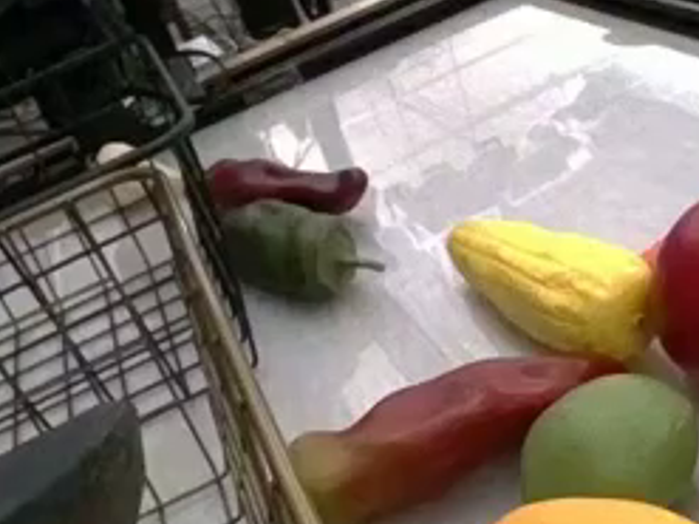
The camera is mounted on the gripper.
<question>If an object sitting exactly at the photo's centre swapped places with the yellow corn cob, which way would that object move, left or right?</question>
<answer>Right</answer>
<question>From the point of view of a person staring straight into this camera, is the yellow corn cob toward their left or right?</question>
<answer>Left</answer>
